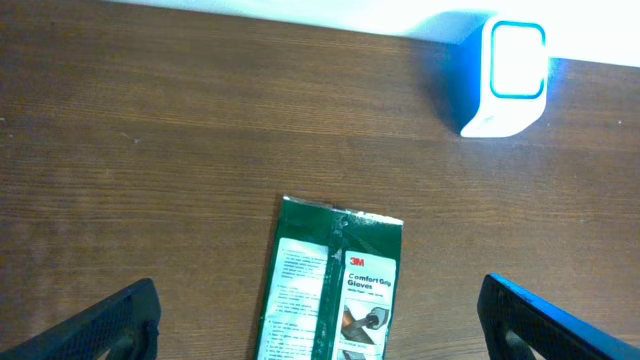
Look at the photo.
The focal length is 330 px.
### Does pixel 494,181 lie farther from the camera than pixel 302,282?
Yep.

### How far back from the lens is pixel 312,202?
14.1 inches.

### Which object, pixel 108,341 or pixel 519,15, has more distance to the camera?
Pixel 519,15.

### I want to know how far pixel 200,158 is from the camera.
13.7 inches.

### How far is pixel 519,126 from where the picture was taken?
15.9 inches.

